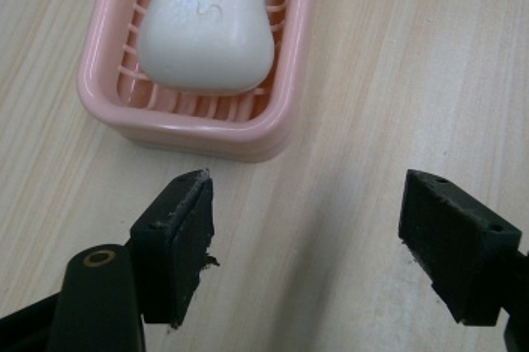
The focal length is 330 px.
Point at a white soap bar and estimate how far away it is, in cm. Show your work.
Pixel: (204, 36)
Opposite edges: (138, 43), (273, 43)
Apparent size = 273 - 138 = 135 px
Physical size: about 4.7 cm
Distance = focal length * physical size / apparent size = 330 * 4.7 / 135 = 11.5 cm
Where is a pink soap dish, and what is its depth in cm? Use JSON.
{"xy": [236, 128], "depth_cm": 12.1}
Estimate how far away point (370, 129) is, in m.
0.15
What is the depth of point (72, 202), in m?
0.15
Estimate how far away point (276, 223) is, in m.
0.15
